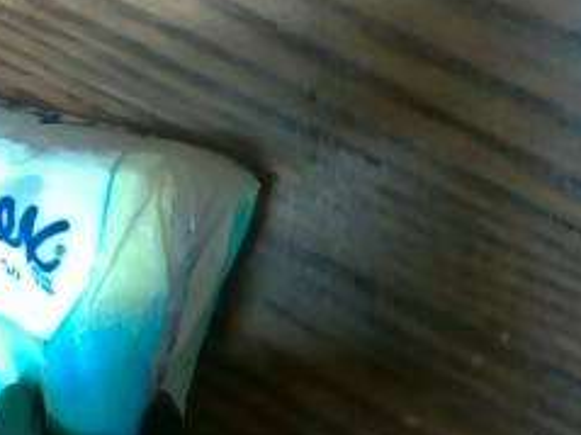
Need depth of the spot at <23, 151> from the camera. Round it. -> 0.09 m
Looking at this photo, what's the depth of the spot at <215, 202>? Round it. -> 0.10 m
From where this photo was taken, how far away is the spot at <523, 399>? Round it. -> 0.10 m
